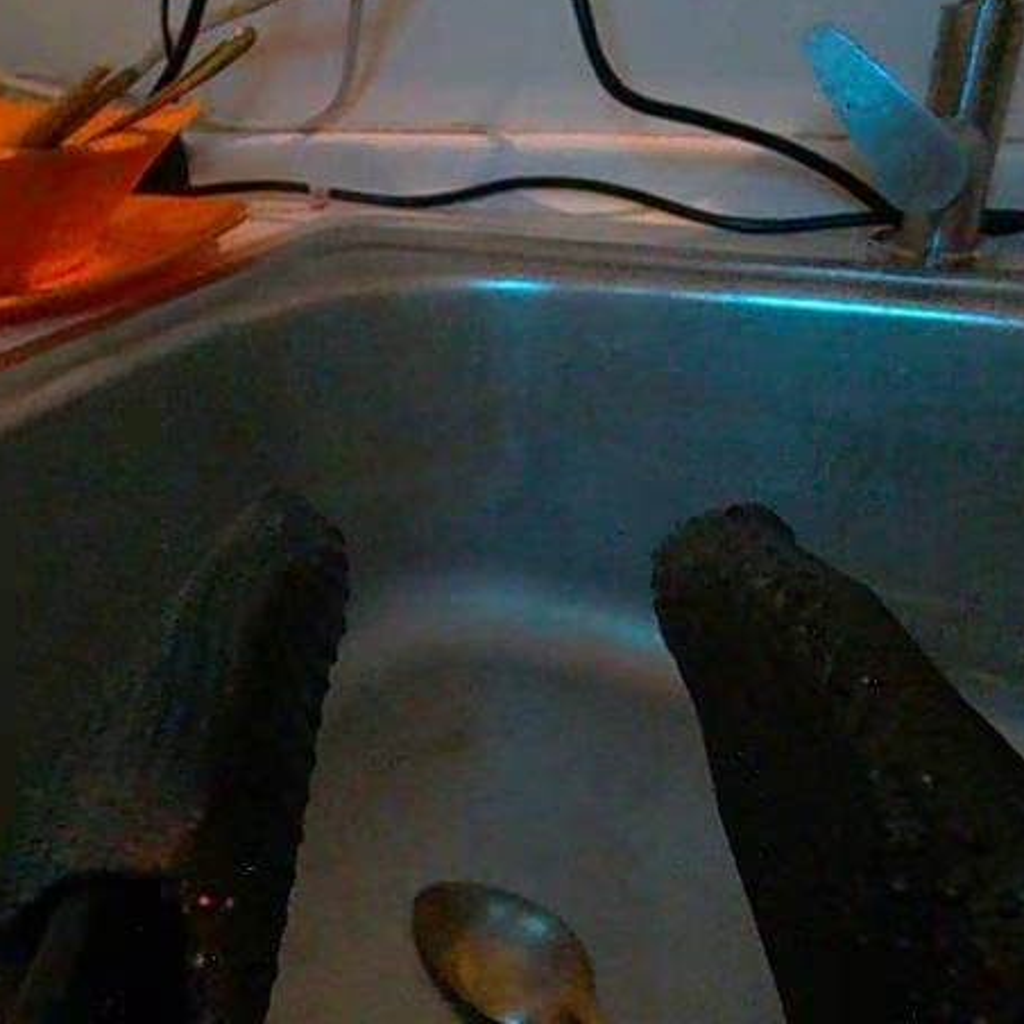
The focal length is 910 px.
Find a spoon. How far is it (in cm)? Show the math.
Position in the image: (508, 954)
Endpoints: (417, 952), (587, 952)
Size in pixels = 587 - 417 = 170 px
True size ≈ 5.5 cm
Depth = focal length × true size / size in pixels = 910 × 5.5 / 170 = 29.4 cm
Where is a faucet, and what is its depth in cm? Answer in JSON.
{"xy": [950, 96], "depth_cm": 31.3}
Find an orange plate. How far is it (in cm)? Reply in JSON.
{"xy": [157, 245], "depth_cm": 37.2}
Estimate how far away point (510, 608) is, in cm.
39.7
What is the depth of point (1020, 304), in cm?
29.9
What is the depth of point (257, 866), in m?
0.067
